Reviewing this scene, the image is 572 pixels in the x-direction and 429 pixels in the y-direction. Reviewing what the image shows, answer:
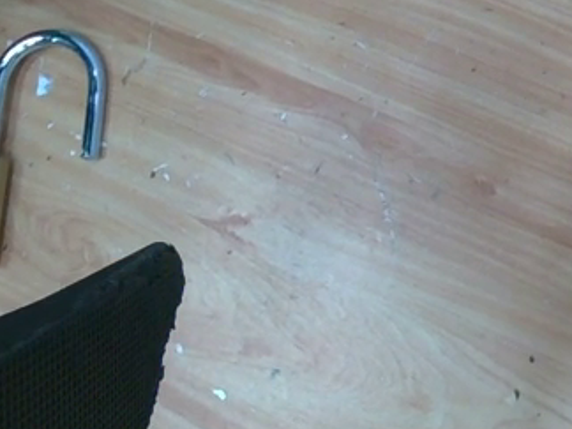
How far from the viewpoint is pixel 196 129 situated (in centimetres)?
34.7

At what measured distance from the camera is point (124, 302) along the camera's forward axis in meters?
0.131

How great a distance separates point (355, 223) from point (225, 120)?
0.246 ft

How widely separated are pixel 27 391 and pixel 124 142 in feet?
0.868

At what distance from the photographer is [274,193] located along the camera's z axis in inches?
13.06

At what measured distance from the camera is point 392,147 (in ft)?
1.034

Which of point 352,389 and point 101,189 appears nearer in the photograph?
point 352,389

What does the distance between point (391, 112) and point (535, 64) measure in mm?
64

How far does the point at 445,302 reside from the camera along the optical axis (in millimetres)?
302

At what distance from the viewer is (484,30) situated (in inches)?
12.01

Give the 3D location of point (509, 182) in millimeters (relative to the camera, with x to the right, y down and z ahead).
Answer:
(90, -13, 297)

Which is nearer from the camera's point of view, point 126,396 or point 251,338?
point 126,396

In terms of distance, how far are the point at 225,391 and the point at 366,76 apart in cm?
14.5

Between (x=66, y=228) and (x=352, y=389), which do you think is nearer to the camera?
(x=352, y=389)

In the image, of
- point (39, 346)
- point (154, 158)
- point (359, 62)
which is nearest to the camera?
point (39, 346)

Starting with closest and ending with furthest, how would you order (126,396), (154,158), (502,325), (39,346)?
(39,346) → (126,396) → (502,325) → (154,158)

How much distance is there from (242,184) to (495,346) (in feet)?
0.417

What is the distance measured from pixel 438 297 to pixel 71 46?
0.670 feet

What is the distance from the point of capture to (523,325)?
291 mm

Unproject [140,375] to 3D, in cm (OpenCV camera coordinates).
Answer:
(-2.4, 2.7, 13.8)

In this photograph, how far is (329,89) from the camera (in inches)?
12.87

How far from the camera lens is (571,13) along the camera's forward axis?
29.3cm

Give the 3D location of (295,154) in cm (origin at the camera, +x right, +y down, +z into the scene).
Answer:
(0.6, -2.6, 33.0)
